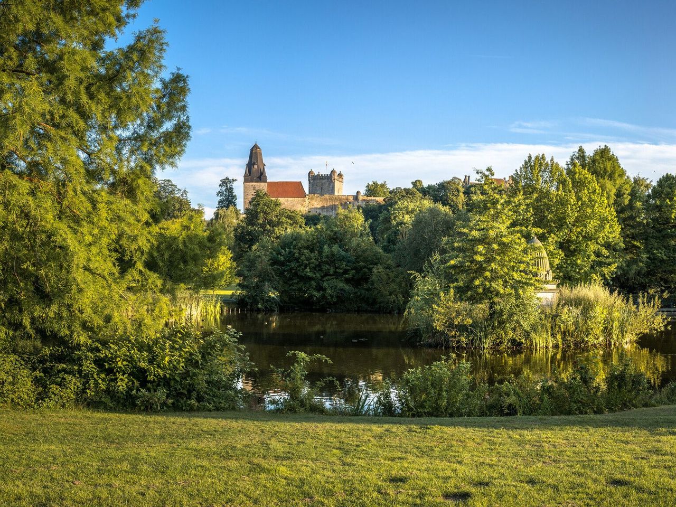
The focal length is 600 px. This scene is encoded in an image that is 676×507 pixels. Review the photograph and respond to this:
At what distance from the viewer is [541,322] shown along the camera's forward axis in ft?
73.1

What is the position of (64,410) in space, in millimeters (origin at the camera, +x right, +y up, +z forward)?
(-4338, -2481, 9570)

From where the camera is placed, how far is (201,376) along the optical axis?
11.1 metres

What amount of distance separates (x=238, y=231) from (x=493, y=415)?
46.6 m

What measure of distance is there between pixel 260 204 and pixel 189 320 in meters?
42.2

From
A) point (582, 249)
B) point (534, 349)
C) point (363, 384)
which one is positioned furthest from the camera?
point (582, 249)

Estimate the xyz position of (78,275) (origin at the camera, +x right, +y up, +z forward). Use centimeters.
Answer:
(-358, -30, 832)

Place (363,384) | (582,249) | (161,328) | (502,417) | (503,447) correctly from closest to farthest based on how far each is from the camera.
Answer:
(503,447)
(502,417)
(161,328)
(363,384)
(582,249)

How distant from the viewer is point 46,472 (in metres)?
5.82

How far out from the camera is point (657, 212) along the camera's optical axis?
37.7 metres

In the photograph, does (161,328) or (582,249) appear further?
(582,249)

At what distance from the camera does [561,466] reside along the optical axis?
6.13 meters

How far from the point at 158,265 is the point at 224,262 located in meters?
29.9

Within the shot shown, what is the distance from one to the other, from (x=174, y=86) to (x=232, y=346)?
5.23m

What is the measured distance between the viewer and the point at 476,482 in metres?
5.61

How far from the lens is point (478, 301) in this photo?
22844mm

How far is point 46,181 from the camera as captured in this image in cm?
867

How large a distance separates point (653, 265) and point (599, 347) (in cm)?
1768

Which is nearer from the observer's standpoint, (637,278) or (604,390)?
(604,390)

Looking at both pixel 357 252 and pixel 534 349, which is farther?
pixel 357 252

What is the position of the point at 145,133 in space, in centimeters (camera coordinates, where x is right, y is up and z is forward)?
(-332, 207, 1041)

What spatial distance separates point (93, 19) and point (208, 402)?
6.78m

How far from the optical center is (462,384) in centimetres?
1105
